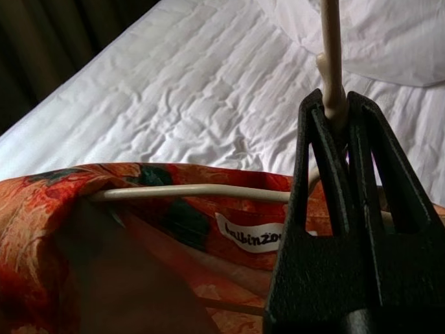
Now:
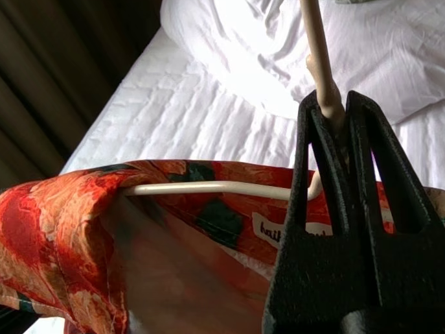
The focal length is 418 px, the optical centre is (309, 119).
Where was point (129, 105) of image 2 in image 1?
[172, 12]
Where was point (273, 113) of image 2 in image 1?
[307, 48]
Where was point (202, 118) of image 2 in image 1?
[238, 39]
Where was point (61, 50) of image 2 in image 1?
out of view
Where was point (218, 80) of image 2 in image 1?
[262, 9]
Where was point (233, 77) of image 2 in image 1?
[277, 8]
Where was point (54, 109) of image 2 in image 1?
[99, 11]
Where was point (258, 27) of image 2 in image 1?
out of view
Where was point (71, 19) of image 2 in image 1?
out of view
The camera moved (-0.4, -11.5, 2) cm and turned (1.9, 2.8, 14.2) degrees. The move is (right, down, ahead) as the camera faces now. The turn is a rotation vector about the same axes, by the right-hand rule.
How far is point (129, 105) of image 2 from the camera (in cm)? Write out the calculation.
Match in image 1: (172, 12)
Lens distortion: small
With the camera's turn undone = (172, 12) rotated by (-1.9, -2.8, -14.2) degrees = (129, 64)
Disparity in y = 64 - 105 = -41 px
Pixels from centre = 64 - 119 = -55 px
Depth = (focal length * move down - pixels from centre * move ahead) / disparity = (418 * (-11.5) - (-55) * 2) / (-41) = (-4807 - (-110)) / (-41) = -4697 / (-41) = 114.6 cm
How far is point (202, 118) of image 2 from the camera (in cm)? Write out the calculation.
Match in image 1: (238, 39)
Lens distortion: small
With the camera's turn undone = (238, 39) rotated by (-1.9, -2.8, -14.2) degrees = (201, 75)
Disparity in y = 75 - 118 = -43 px
Pixels from centre = 75 - 119 = -44 px
Depth = (focal length * move down - pixels from centre * move ahead) / disparity = (418 * (-11.5) - (-44) * 2) / (-43) = (-4807 - (-88)) / (-43) = -4719 / (-43) = 109.7 cm
